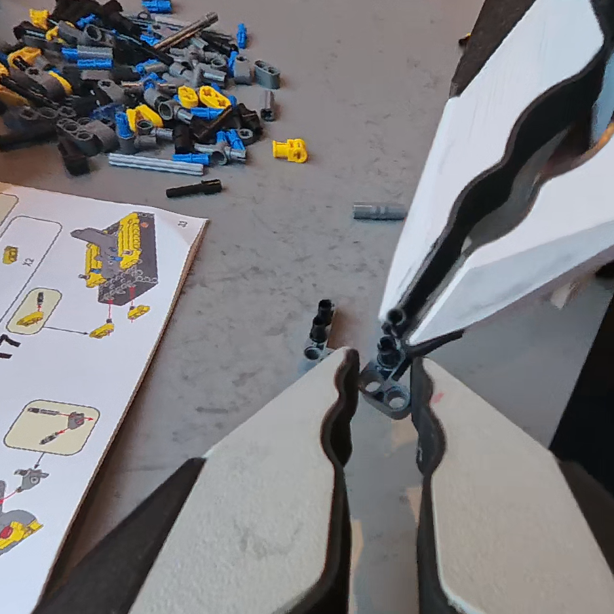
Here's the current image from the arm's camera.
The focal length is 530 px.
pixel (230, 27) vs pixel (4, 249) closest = pixel (4, 249)
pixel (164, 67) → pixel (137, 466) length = 8.6 inches
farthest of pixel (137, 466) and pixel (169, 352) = pixel (169, 352)
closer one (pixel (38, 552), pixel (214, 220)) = pixel (38, 552)
